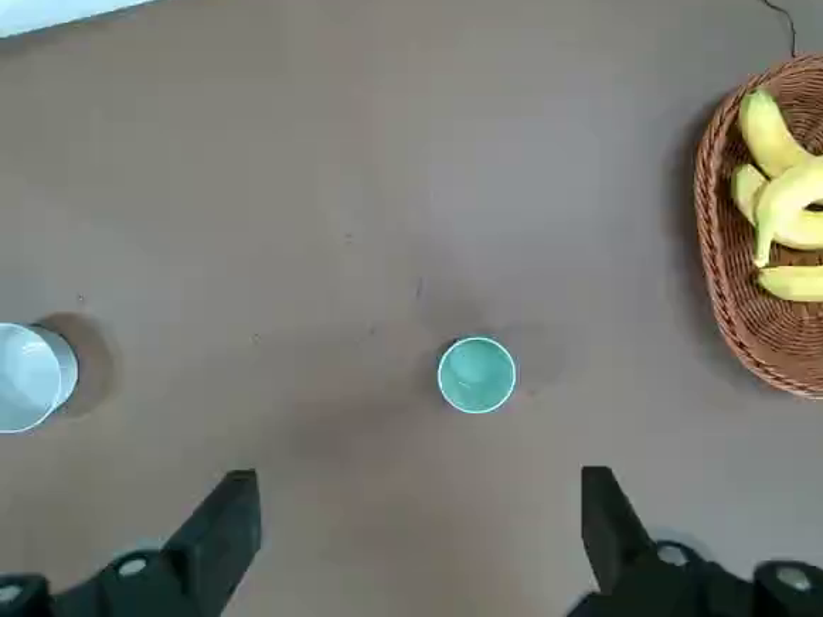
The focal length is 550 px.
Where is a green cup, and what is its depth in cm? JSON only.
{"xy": [476, 370], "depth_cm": 61.7}
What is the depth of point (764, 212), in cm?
54.8
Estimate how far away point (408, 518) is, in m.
0.641
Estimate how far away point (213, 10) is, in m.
0.606
